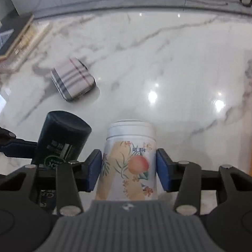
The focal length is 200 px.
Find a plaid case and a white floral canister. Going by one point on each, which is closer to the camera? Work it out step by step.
Plaid case: pixel (73, 78), depth ≈ 33.3 cm
White floral canister: pixel (129, 156), depth ≈ 13.3 cm
Compare the depths: 13.3 < 33.3
Closer: white floral canister
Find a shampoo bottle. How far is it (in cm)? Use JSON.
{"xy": [61, 139], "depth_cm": 15.5}
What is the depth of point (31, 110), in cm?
33.9
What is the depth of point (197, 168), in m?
0.09
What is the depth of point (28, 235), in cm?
4.1
